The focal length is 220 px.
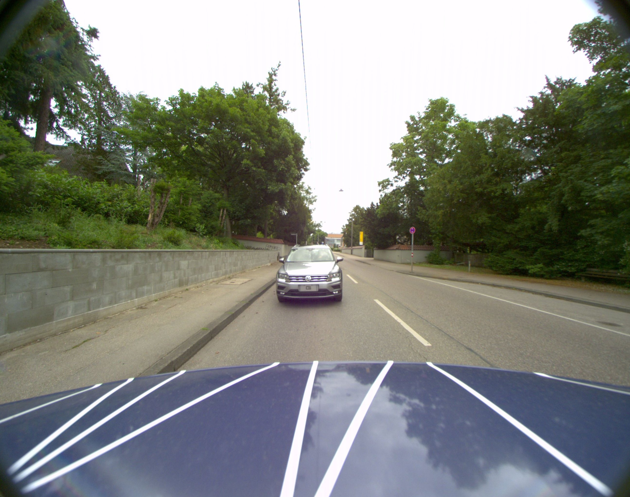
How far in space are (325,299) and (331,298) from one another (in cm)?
18

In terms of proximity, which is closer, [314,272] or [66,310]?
[66,310]

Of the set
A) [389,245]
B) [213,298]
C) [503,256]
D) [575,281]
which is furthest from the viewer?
[389,245]

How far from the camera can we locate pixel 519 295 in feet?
28.4

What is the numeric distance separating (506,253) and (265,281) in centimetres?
1468

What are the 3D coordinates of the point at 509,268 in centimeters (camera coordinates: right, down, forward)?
(1140, 103, 1305)

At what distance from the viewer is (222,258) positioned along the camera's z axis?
9.15 m

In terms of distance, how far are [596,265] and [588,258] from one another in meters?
0.44

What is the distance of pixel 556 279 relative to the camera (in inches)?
444

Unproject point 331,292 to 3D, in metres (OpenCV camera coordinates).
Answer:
(0.38, 1.04, 5.52)

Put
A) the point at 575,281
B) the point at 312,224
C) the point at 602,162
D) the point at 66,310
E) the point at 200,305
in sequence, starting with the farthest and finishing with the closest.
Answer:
the point at 312,224 > the point at 575,281 > the point at 602,162 > the point at 200,305 > the point at 66,310

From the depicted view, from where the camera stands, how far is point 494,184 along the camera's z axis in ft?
44.0

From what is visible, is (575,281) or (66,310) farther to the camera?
(575,281)

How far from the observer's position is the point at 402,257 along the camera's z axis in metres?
23.3

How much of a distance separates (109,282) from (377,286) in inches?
320

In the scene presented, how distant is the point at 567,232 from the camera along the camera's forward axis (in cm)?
1141

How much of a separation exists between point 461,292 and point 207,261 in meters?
9.58

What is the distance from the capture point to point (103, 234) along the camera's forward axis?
646cm

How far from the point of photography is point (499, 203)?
43.0 feet

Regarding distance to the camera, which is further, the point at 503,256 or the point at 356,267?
the point at 356,267

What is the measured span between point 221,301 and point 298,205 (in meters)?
22.7

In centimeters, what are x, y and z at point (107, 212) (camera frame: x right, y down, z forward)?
(-741, -136, 786)

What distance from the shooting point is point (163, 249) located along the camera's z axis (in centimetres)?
772
